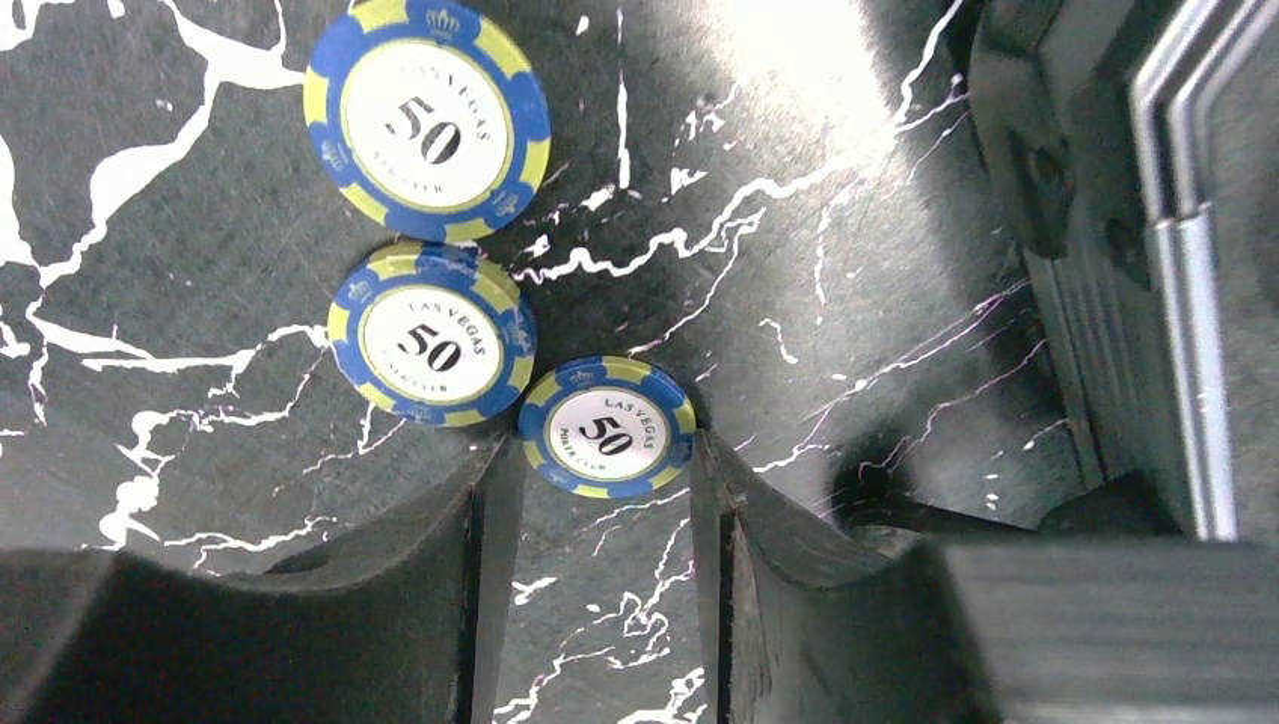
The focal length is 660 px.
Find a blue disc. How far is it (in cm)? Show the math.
Location: (605, 414)
Edge pixels: (519, 427), (694, 427)
Span in pixels = 694 − 519 = 175 px
Actual span ≈ 3.8 cm
Distance = focal length × actual span / span in pixels = 660 × 3.8 / 175 = 14.3 cm
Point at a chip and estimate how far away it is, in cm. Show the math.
Location: (424, 101)
Edge pixels: (306, 120), (549, 120)
Span in pixels = 549 − 306 = 243 px
Actual span ≈ 4.0 cm
Distance = focal length × actual span / span in pixels = 660 × 4.0 / 243 = 10.9 cm
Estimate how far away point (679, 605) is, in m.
0.189
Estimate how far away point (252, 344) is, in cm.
13.5
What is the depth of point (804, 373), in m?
0.141
